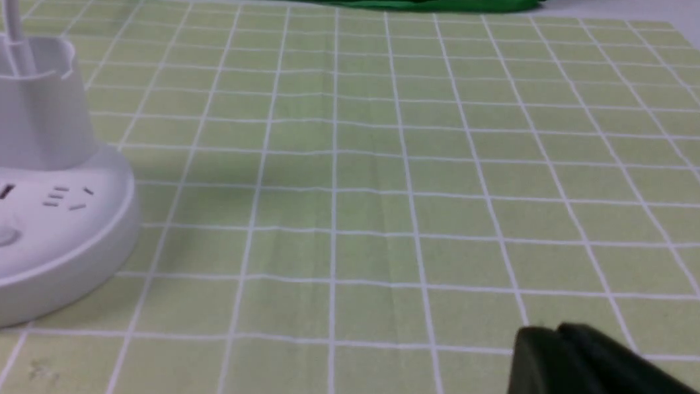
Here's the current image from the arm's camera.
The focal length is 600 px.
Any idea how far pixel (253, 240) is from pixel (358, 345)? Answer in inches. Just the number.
3.6
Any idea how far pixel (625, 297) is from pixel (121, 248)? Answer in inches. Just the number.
10.6
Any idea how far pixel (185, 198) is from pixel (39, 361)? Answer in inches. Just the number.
5.2
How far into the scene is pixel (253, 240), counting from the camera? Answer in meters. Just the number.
0.339
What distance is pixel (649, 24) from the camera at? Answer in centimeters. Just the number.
65.8
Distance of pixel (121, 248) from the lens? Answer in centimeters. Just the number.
30.6
